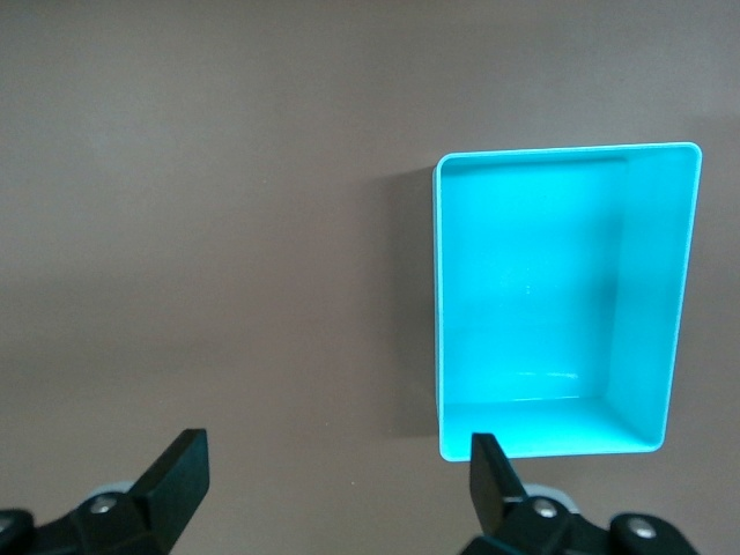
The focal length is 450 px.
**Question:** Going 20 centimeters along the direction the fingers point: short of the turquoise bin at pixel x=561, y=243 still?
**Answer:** yes

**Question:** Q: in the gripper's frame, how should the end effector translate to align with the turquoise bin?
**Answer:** right by 23.5 centimeters and up by 6.0 centimeters

